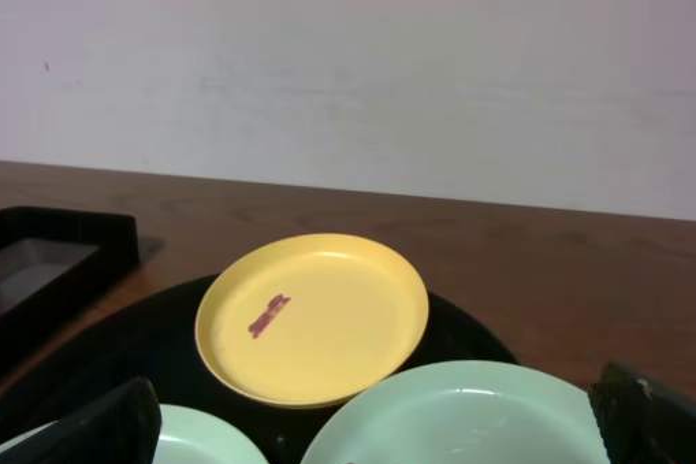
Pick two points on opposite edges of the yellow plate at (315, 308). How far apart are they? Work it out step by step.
True size ≈ 17.8 cm
Opposite edges: (210, 369), (412, 268)
Size in the image = √((412 − 210)² + (369 − 268)²) = 226 px
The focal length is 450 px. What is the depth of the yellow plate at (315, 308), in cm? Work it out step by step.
Depth = focal length × true size ÷ size in the image = 450 × 17.8 ÷ 226 = 35.4 cm
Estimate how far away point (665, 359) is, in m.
0.345
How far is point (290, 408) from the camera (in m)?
0.290
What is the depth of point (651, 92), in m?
0.498
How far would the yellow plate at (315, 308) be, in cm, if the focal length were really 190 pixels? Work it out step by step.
Depth = focal length × true size ÷ size in the image = 190 × 17.8 ÷ 226 = 15.0 cm
